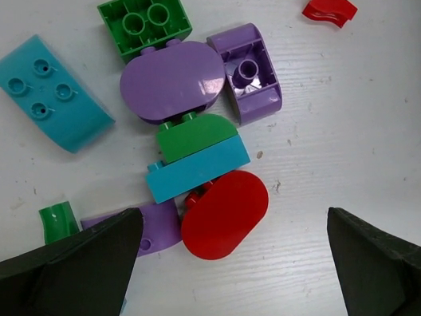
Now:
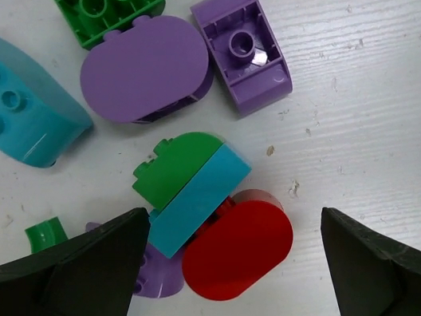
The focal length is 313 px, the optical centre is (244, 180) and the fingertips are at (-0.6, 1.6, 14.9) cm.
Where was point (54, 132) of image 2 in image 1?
[92, 121]
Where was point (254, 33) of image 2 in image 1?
[256, 63]
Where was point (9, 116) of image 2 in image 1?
[58, 104]
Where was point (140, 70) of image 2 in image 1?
[171, 80]
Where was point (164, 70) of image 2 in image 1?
[190, 82]
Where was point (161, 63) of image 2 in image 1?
[188, 76]
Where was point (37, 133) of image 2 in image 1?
[79, 121]
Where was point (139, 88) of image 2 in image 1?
[169, 94]
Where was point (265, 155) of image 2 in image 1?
[255, 158]
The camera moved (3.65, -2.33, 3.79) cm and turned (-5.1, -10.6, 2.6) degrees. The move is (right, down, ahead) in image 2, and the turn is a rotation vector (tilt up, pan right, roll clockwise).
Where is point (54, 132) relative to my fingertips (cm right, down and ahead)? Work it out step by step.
Same point in image 1: (92, 121)
Lens distortion: small
With the camera's turn undone = (92, 121) rotated by (5.1, 10.6, -2.6) degrees = (153, 102)
Shift in x = 153 - 54 = 99 px
Pixels from centre = 153 - 244 = -91 px
Depth = (focal length × move right - pixels from centre × move ahead) / shift = (313 × 3.65 - (-91) × 3.79) / 99 = (1142.45 - (-344.89)) / 99 = 1487.34 / 99 = 15.0 cm
Right of the camera ≈ -9.3 cm
Down from the camera ≈ -2.3 cm
Offset = (right, down, depth) - fingertips = (-9.3, -2.3, 15.0) - (-0.6, 1.6, 14.9) = (-8.7, -3.9, 0.1) cm
Between the fingers? no
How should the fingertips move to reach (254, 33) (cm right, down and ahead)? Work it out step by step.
Same point in image 1: (256, 63)
Lens distortion: small
With the camera's turn undone = (256, 63) rotated by (5.1, 10.6, -2.6) degrees = (310, 25)
Shift in x = 310 - 254 = 56 px
Pixels from centre = 310 - 244 = 66 px
Depth = (focal length × move right - pixels from centre × move ahead) / shift = (313 × 3.65 - 66 × 3.79) / 56 = (1142.45 - 250.14) / 56 = 892.31 / 56 = 15.9 cm
Right of the camera = (x - centre x) × depth / focal length = (254 - 244) × 15.9 / 313 = 0.5 cm
Down from the camera = (y - centre y) × depth / focal length = (33 - 180) × 15.9 / 313 = -7.5 cm
Offset = (right, down, depth) - fingertips = (0.5, -7.5, 15.9) - (-0.6, 1.6, 14.9) = (1.1, -9.1, 1.0) cm
Between the fingers? no
